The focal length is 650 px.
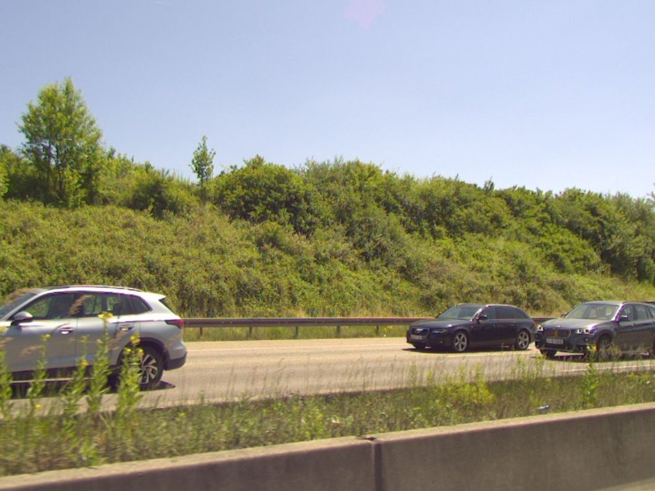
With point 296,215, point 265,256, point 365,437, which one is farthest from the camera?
point 296,215

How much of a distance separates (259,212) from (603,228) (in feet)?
101

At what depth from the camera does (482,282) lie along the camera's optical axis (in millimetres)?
37603

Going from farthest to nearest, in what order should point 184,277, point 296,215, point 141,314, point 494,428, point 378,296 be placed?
point 296,215, point 378,296, point 184,277, point 141,314, point 494,428

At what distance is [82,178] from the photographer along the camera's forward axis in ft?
101

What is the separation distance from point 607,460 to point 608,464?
0.03m

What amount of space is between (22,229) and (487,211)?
3079 cm

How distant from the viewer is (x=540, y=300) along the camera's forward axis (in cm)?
3881

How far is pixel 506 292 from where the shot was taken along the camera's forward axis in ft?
125

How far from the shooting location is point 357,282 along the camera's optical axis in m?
31.9

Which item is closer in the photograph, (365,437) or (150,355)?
(365,437)

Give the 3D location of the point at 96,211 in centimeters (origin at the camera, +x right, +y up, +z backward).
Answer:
(-1053, 149, -2891)

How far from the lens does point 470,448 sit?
3474 millimetres

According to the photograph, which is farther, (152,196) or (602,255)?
(602,255)

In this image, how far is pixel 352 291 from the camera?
102 feet

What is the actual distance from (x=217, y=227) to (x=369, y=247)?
9.01 meters

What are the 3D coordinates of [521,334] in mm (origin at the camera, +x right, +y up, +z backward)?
(6102, -2758, -21464)

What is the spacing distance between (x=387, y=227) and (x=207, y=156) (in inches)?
424

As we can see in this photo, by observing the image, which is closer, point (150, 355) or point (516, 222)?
point (150, 355)

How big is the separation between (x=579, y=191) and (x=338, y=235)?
28969 millimetres

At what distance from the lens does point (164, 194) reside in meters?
32.4

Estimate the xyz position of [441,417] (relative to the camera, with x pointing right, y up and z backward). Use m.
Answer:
(0.61, -0.91, -3.61)

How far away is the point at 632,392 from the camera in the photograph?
4874mm
